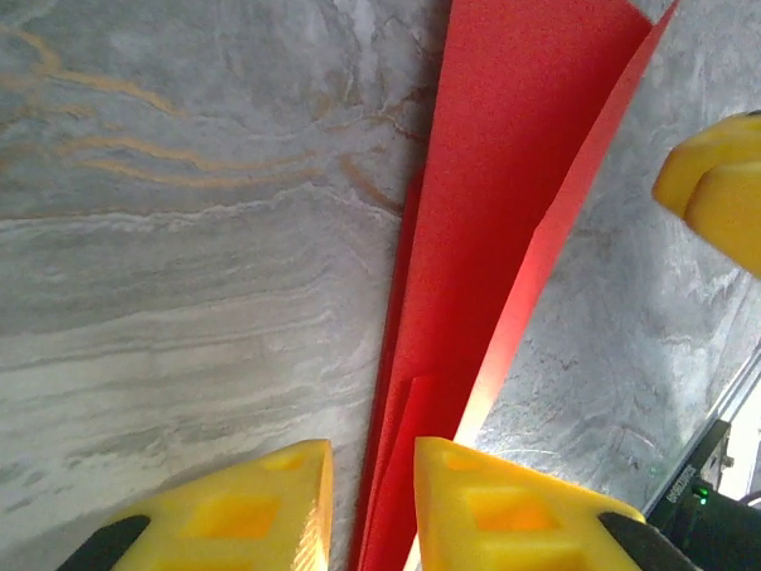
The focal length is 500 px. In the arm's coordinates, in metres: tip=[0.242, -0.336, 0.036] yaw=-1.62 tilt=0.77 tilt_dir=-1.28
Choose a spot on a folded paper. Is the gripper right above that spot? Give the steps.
Folded paper: pixel (509, 167)
Where the gripper would land: (308, 426)
Gap right in the picture: about 0.061 m
Gap up in the picture: about 0.055 m
Picture right, in the arm's axes = (cos(yaw), sin(yaw)) = (cos(-1.62), sin(-1.62)) = (-0.049, -0.999)
Picture up, in the arm's axes = (-sin(yaw), cos(yaw)) = (0.999, -0.049)
Move = gap right * picture right + gap up * picture up = 0.061 * (-0.049, -0.999) + 0.055 * (0.999, -0.049) = (0.052, -0.064) m
New position = tip + move = (0.242, -0.336) + (0.052, -0.064) = (0.294, -0.400) m
Length of the move = sqrt(0.052^2 + (-0.064)^2) = 0.082 m
Lined up (within 0.02 m)? 0.082 >= 0.02, so no
